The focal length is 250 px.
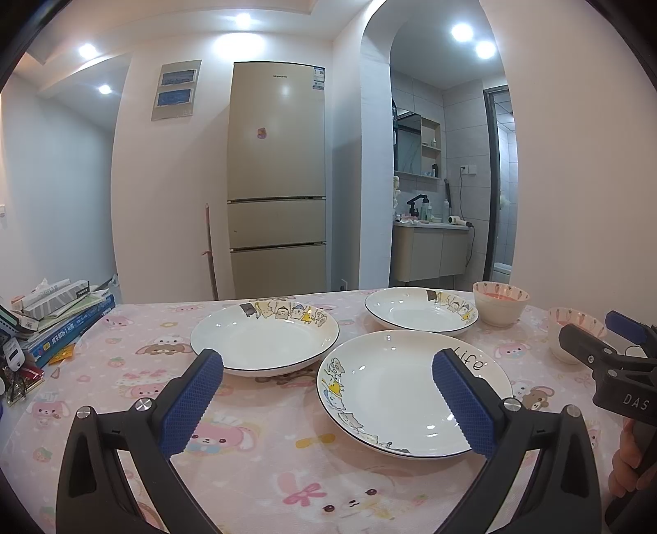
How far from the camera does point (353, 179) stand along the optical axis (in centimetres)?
152.5

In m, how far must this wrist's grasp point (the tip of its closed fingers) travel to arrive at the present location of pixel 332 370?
0.143

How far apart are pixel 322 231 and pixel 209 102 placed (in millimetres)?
1261

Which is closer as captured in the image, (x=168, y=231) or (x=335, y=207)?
(x=168, y=231)

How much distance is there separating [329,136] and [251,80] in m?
0.842

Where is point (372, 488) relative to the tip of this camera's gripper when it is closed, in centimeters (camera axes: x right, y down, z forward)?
(3.3, 12.1, 0.5)

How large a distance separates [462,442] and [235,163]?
1.304 meters

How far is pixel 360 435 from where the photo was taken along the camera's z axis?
0.565ft

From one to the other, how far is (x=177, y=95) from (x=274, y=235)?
4.388ft

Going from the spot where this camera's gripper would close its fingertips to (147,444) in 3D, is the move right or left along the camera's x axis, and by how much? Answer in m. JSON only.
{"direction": "left", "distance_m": 0.048}

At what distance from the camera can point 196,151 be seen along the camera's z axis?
138.9 centimetres

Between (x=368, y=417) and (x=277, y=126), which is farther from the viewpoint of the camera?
(x=277, y=126)

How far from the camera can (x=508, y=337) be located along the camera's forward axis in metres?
0.341

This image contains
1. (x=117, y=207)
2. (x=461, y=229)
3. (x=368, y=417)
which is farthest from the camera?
(x=461, y=229)

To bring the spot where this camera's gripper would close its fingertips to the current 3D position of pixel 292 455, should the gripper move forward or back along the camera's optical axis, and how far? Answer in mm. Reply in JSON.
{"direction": "forward", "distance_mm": 39}

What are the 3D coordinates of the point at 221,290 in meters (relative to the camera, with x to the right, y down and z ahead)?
(-0.695, 0.086, 1.535)

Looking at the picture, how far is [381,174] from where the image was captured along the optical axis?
146.6 centimetres

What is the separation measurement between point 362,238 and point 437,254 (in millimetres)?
674

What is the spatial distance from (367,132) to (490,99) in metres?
1.449

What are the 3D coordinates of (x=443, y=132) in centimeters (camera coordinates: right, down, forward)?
(114.1, -144.6, 202.3)

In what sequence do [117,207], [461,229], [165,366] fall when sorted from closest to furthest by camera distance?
[165,366] < [117,207] < [461,229]

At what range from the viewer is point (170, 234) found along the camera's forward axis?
4.806 ft

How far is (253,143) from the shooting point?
109.8 centimetres

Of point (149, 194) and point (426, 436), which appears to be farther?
point (149, 194)

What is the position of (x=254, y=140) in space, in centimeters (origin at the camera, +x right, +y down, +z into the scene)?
(-37.1, -68.8, 109.6)

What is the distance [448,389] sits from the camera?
0.287ft

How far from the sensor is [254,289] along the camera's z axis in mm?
1297
